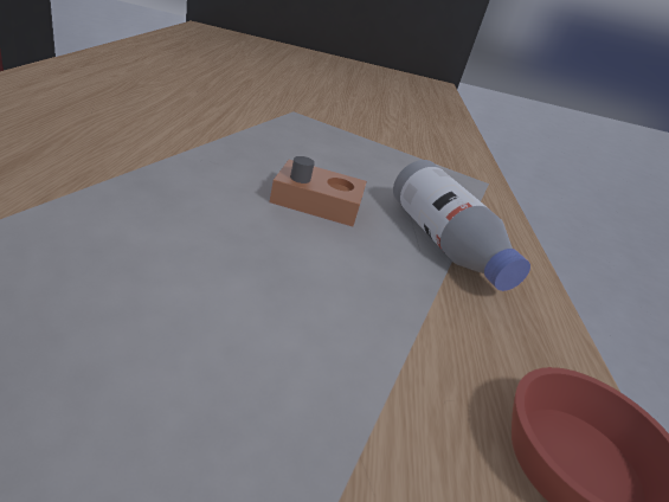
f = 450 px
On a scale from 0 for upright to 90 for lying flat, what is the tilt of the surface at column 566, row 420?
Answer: 89 degrees.
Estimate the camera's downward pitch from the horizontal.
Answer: 33 degrees.
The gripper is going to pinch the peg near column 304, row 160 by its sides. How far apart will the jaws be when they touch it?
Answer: 19 millimetres.
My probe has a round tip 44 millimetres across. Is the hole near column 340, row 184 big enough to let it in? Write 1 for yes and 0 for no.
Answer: 0
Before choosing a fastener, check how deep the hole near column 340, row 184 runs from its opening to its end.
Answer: 7 millimetres.
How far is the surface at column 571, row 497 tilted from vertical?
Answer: 16 degrees.
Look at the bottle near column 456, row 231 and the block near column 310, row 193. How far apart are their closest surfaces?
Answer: 27 millimetres.
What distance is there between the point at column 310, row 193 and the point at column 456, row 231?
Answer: 124 millimetres.
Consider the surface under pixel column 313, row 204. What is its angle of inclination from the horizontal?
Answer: 90 degrees.
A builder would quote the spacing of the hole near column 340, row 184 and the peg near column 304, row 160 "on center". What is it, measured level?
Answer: 37 millimetres.
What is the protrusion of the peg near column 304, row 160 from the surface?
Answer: 18 millimetres.
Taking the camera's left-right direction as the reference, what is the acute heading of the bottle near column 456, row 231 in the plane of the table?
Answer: 69 degrees.
